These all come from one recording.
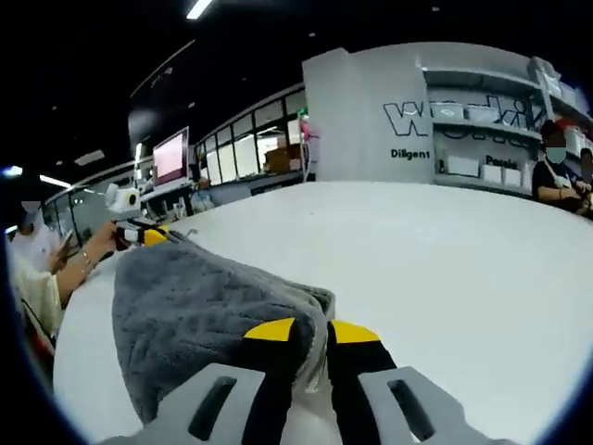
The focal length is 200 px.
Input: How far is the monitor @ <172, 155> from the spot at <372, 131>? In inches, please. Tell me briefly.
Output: I'd say 91.6 inches.
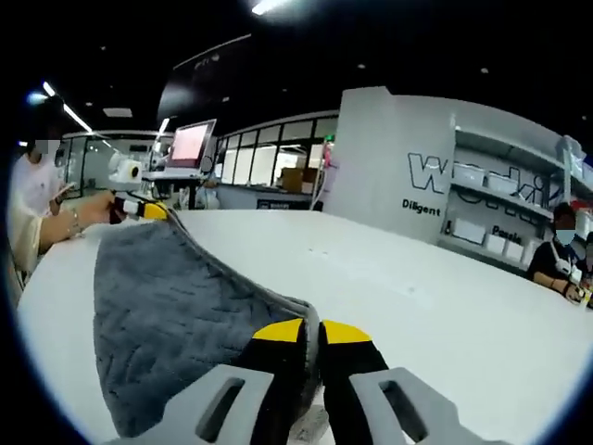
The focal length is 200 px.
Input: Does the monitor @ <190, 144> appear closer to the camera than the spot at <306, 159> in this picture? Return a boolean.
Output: true
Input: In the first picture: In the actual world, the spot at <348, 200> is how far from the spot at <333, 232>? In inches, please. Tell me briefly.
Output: Roughly 10.2 inches.
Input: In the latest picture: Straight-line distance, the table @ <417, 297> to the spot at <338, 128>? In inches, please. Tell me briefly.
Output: About 112.1 inches, straight-line.
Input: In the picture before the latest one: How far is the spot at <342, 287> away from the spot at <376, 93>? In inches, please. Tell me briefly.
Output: Roughly 107.2 inches.
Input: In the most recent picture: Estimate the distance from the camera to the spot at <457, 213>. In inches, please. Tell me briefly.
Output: 73.1 inches from the camera.
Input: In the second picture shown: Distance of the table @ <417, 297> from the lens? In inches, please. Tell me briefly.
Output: I'd say 11.1 inches.
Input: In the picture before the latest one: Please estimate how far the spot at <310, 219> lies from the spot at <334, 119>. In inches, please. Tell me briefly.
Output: I'd say 98.6 inches.
